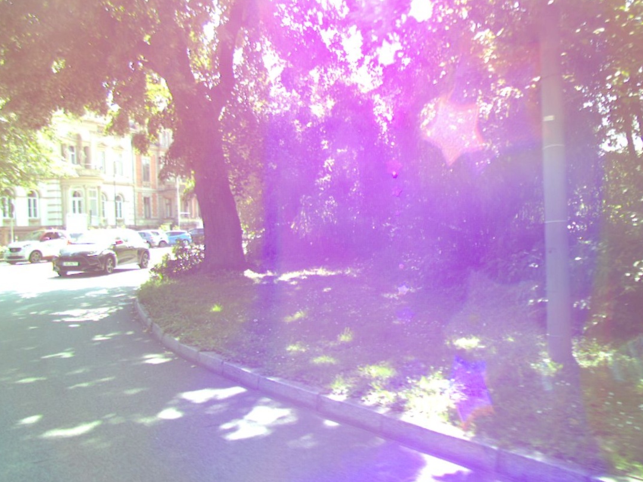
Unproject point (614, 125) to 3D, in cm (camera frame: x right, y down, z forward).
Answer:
(526, -202, 1012)

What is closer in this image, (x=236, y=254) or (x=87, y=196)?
(x=236, y=254)

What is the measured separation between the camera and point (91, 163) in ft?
199

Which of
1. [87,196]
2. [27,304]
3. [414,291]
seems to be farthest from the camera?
[87,196]

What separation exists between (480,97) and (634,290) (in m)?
2.99

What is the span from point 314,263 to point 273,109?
6814mm

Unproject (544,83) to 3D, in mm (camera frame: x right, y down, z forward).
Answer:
(2068, -1421, 5280)

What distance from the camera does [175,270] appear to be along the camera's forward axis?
1548cm

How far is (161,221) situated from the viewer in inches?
2801

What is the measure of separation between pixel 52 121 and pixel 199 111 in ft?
25.9

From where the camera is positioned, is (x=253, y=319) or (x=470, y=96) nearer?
(x=470, y=96)

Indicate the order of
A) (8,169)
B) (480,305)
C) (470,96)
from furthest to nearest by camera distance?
(8,169) → (480,305) → (470,96)

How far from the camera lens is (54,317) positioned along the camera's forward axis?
38.2 feet

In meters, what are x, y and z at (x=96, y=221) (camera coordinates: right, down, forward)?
(-20.83, -1.78, 58.58)

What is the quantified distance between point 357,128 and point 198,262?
5.46 metres

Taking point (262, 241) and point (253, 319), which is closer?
point (253, 319)

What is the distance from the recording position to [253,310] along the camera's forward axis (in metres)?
9.70

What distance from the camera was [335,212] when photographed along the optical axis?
14.8m

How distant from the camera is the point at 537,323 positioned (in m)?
7.23

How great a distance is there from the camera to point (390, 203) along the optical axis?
1410 cm

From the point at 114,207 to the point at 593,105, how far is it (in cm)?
6087

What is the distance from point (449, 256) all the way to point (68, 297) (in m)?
9.33

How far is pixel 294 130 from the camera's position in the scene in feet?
60.9
